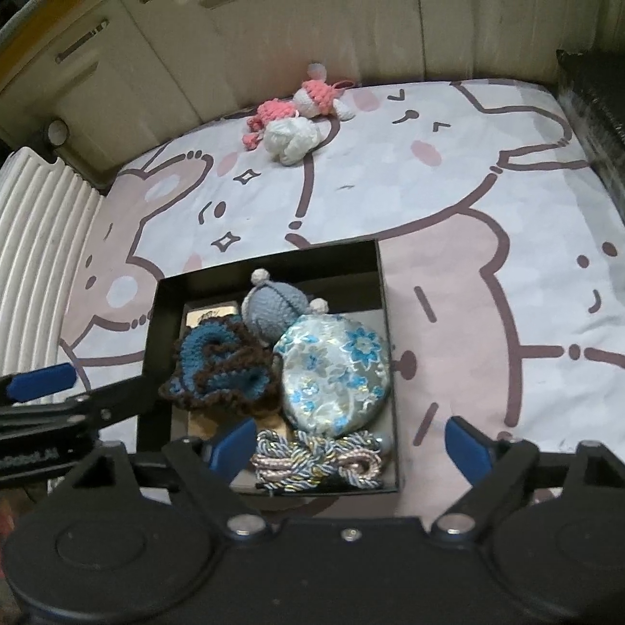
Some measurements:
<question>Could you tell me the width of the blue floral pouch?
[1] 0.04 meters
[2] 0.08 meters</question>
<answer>[2] 0.08 meters</answer>
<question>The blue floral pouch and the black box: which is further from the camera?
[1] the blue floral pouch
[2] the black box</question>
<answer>[2] the black box</answer>
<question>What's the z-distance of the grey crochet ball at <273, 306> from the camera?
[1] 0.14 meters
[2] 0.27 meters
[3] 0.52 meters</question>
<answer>[2] 0.27 meters</answer>
